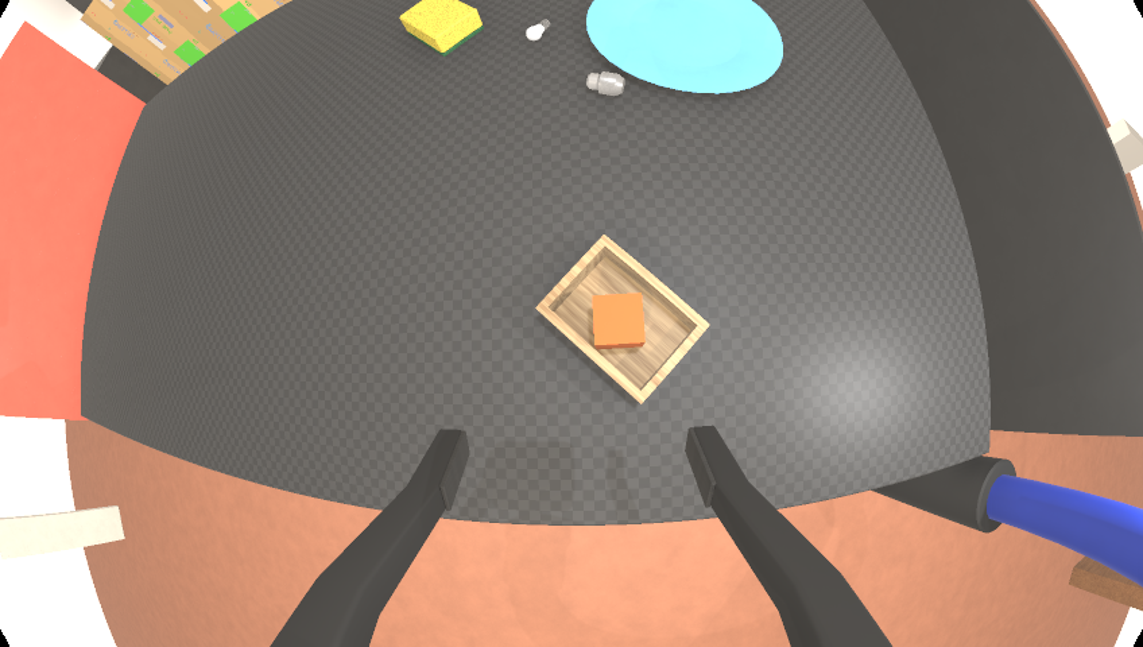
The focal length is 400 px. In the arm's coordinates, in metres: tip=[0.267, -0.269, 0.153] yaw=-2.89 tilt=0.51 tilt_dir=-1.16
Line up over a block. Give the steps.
Block: pixel (618, 321)
Where the gripper would land: (599, 407)
Gap right in the image ≈ 0.016 m
Gap up in the image ≈ 0.066 m
Image right, in the arm's axes = (cos(yaw), sin(yaw)) = (cos(-2.89), sin(-2.89)) = (-0.969, -0.249)
Image up, in the arm's axes = (-sin(yaw), cos(yaw)) = (0.249, -0.969)
Move = gap right × image right + gap up × image up = 0.016 × (-0.969, -0.249) + 0.066 × (0.249, -0.969) = (0.001, -0.068) m
New position = tip + move = (0.267, -0.269) + (0.001, -0.068) = (0.268, -0.337) m
Length of the move = √(0.001² + (-0.068)²) = 0.068 m
Lined up already (within 0.02 m)? 0.068 ≥ 0.02, so no
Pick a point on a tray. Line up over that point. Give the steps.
Tray: pixel (658, 312)
Where the gripper would land: (599, 407)
Gap right in the image ≈ 0.051 m
Gap up in the image ≈ 0.079 m
Image right, in the arm's axes = (cos(yaw), sin(yaw)) = (cos(-2.89), sin(-2.89)) = (-0.969, -0.249)
Image up, in the arm's axes = (-sin(yaw), cos(yaw)) = (0.249, -0.969)
Move = gap right × image right + gap up × image up = 0.051 × (-0.969, -0.249) + 0.079 × (0.249, -0.969) = (-0.030, -0.089) m
New position = tip + move = (0.267, -0.269) + (-0.030, -0.089) = (0.237, -0.358) m
Length of the move = √((-0.030)² + (-0.089)²) = 0.094 m
Lined up already (within 0.02 m)? 0.094 ≥ 0.02, so no
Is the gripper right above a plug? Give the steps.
Plug: pixel (605, 82)
Where the gripper would land: (599, 407)
Gap right in the image ≈ 0.017 m
Gap up in the image ≈ 0.313 m
Image right, in the arm's axes = (cos(yaw), sin(yaw)) = (cos(-2.89), sin(-2.89)) = (-0.969, -0.249)
Image up, in the arm's axes = (-sin(yaw), cos(yaw)) = (0.249, -0.969)
Move = gap right × image right + gap up × image up = 0.017 × (-0.969, -0.249) + 0.313 × (0.249, -0.969) = (0.061, -0.308) m
New position = tip + move = (0.267, -0.269) + (0.061, -0.308) = (0.328, -0.577) m
Length of the move = √(0.061² + (-0.308)²) = 0.314 m
Lined up (within 0.02 m)? 0.314 ≥ 0.02, so no
